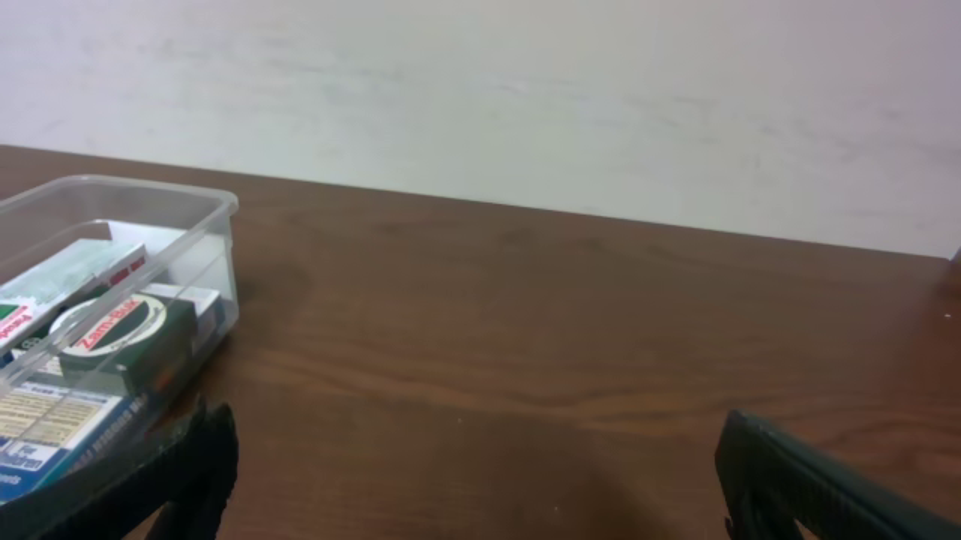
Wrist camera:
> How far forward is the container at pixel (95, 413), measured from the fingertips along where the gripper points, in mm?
~128mm.
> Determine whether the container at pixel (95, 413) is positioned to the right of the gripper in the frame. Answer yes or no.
No.
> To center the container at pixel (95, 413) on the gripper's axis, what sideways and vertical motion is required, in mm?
204mm left, 106mm down.
